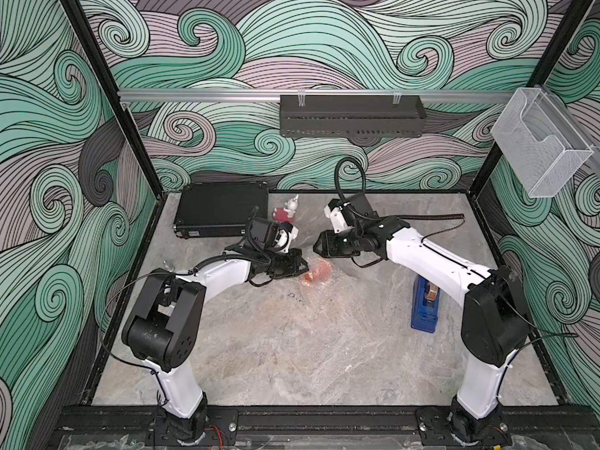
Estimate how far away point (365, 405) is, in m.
0.793
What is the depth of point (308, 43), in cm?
87.2
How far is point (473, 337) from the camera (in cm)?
50.9
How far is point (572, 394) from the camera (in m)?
0.829
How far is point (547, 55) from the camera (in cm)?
87.9
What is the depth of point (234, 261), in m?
0.646
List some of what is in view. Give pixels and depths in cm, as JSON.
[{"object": "black hard case", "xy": [208, 203], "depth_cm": 113.4}, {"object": "black base rail", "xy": [78, 426], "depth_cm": 76.1}]
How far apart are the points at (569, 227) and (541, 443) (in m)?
0.510
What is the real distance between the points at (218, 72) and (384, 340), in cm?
86.6
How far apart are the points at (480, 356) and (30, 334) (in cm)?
86.2
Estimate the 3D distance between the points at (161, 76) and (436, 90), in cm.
79.5
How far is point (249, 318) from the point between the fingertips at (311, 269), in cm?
22.0
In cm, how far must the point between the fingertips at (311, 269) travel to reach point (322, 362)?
23.8
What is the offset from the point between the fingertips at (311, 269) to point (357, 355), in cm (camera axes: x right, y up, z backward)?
11.7, -21.3, 5.7
